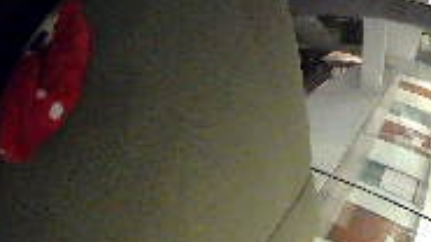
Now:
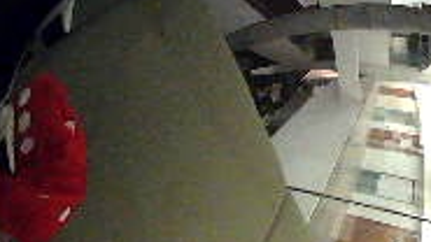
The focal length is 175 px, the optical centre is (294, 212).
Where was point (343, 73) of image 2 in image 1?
[367, 60]
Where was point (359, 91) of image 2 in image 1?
[380, 82]
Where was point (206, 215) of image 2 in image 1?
[242, 185]
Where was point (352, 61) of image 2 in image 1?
[379, 51]
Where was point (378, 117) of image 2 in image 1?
[394, 111]
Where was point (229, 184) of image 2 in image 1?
[266, 159]
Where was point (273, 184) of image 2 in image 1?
[300, 164]
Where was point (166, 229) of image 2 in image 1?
[205, 195]
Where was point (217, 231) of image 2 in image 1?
[247, 202]
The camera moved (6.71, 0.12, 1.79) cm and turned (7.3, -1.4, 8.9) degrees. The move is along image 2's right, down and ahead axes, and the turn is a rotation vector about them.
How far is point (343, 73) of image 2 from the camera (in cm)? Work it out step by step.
Match in image 1: (367, 60)
Lens distortion: too large to triangulate
Depth: about 348.2 cm
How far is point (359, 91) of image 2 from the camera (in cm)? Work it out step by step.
Match in image 1: (380, 82)
Lens distortion: too large to triangulate
Depth: about 377.1 cm
